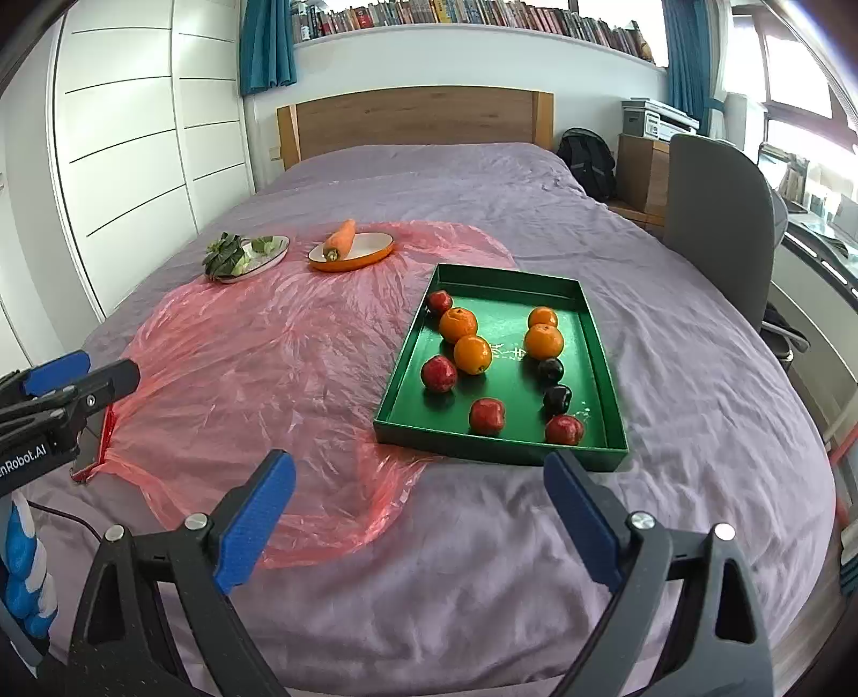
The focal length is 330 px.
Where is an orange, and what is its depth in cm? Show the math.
Location: (472, 354)
Opposite edges: (472, 335), (472, 375)
Size in the image = 375 - 335 = 40 px
Actual size: about 4.1 cm
Depth = focal length * actual size / size in the image = 330 * 4.1 / 40 = 33.8 cm
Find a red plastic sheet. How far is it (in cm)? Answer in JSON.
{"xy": [284, 359], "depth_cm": 38.3}
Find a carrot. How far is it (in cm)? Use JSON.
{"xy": [338, 245], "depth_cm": 57.6}
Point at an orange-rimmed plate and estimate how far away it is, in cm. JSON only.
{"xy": [370, 247], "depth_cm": 63.1}
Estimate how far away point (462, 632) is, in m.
0.162
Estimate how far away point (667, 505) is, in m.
0.202
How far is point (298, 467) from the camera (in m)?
0.266
